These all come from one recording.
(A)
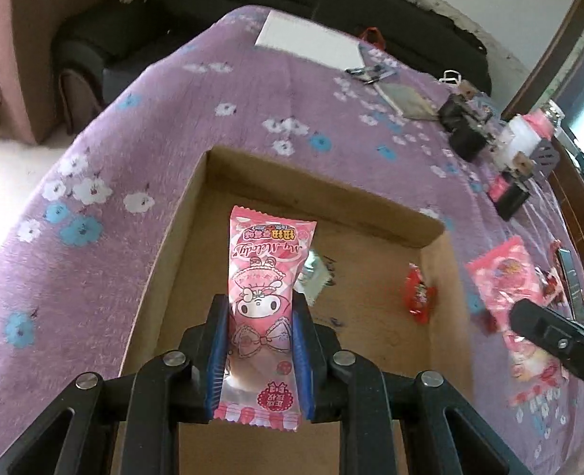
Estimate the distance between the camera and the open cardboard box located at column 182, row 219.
15.8 cm
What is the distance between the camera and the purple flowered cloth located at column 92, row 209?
15.9 cm
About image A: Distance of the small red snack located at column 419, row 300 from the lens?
20.3 cm
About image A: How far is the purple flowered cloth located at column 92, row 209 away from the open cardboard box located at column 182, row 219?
6.8 cm
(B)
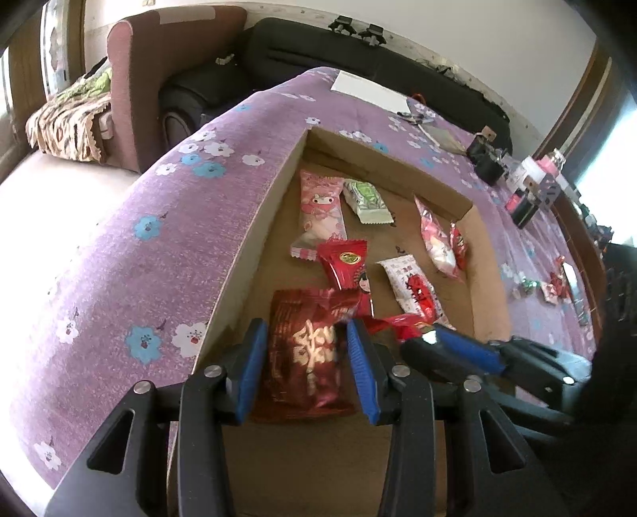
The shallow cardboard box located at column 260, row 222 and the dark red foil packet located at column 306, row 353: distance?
8.1 cm
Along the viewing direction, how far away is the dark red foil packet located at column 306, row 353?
11.9 cm
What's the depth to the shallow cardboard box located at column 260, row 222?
14.8 cm
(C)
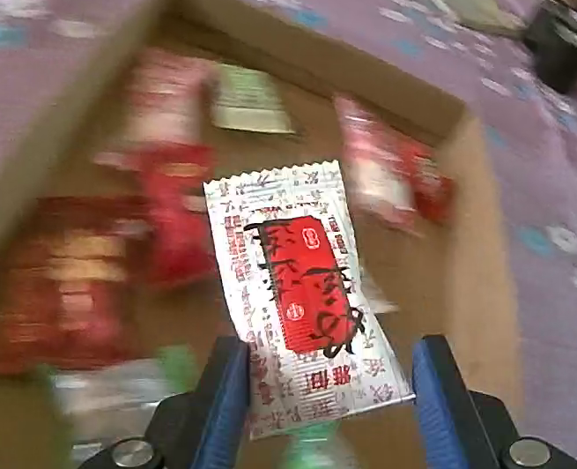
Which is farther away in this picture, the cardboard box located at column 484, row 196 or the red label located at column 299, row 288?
the cardboard box
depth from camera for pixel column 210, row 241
20.6 cm
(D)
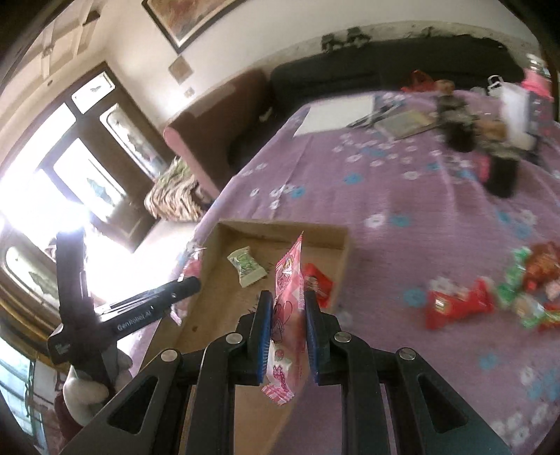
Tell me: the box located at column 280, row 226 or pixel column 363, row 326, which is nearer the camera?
pixel column 363, row 326
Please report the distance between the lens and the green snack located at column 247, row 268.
26.2 cm
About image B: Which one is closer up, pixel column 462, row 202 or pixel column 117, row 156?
pixel column 462, row 202
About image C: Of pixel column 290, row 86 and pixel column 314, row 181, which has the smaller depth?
pixel column 314, row 181
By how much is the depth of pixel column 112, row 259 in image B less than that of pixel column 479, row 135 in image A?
24.2 cm
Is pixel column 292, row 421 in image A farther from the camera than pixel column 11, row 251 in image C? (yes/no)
no
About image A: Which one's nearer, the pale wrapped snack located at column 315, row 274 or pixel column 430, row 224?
the pale wrapped snack located at column 315, row 274
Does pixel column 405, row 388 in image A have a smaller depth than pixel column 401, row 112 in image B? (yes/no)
yes
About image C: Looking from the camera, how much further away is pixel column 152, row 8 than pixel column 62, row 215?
8.1 cm
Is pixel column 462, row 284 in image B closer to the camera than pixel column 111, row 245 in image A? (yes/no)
no
